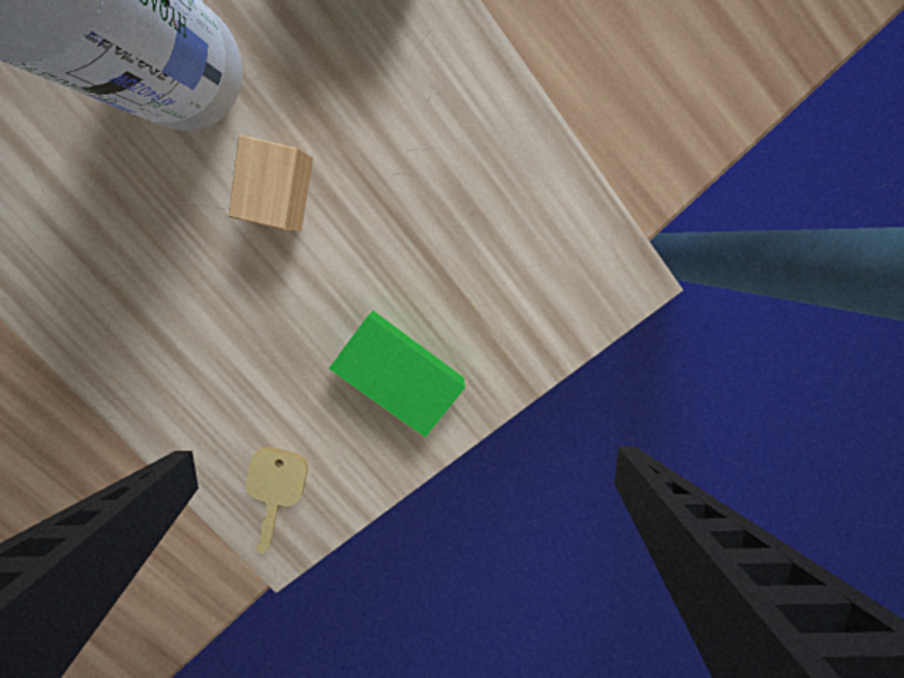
<question>Tell me the sideways offset of the block at pixel (399, 373) relative to the end effector. Give it in mm. Number only. Count right as positive.</question>
<answer>-9</answer>
<question>Operator question: is the block at pixel (270, 184) on the right of the gripper?</question>
<answer>No.</answer>
<question>What direction, left or right, puts the gripper in line with the key at pixel (274, 485)?</question>
<answer>left</answer>
